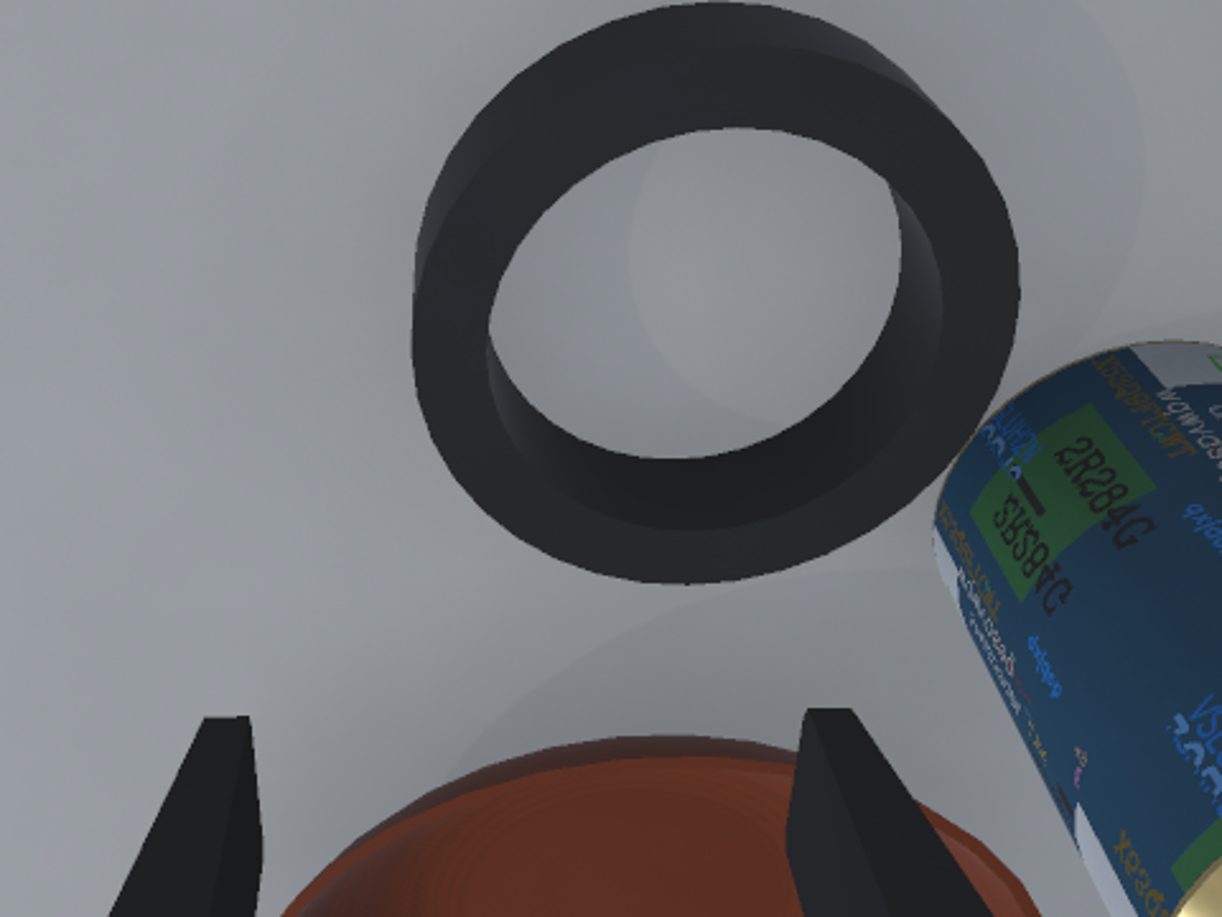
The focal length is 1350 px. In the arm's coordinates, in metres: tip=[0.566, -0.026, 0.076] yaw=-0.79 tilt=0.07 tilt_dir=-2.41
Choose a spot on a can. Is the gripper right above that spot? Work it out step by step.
Can: at (1141, 615)
Where the gripper would land: (487, 235)
Gap right in the picture ≈ 0.098 m
Gap up in the picture ≈ -0.044 m
Picture right, in the arm's axes = (cos(yaw), sin(yaw)) = (cos(-0.79), sin(-0.79)) = (0.704, -0.710)
Picture up, in the arm's axes = (-sin(yaw), cos(yaw)) = (0.710, 0.704)
Move = gap right × picture right + gap up × picture up = 0.098 × (0.704, -0.710) + (-0.044) × (0.710, 0.704) = (0.038, -0.101) m
New position = tip + move = (0.566, -0.026) + (0.038, -0.101) = (0.604, -0.127) m
Distance to move = √(0.038² + (-0.101)²) = 0.108 m
Lined up (within 0.02 m)? 0.108 ≥ 0.02, so no
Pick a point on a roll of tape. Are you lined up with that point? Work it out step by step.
Roll of tape: at (782, 472)
Where the gripper would land: (487, 235)
Gap right in the picture ≈ 0.056 m
Gap up in the picture ≈ -0.054 m
Picture right, in the arm's axes = (cos(yaw), sin(yaw)) = (cos(-0.79), sin(-0.79)) = (0.704, -0.710)
Picture up, in the arm's axes = (-sin(yaw), cos(yaw)) = (0.710, 0.704)
Move = gap right × picture right + gap up × picture up = 0.056 × (0.704, -0.710) + (-0.054) × (0.710, 0.704) = (0.001, -0.078) m
New position = tip + move = (0.566, -0.026) + (0.001, -0.078) = (0.567, -0.104) m
Distance to move = √(0.001² + (-0.078)²) = 0.078 m
Lined up (within 0.02 m)? 0.078 ≥ 0.02, so no
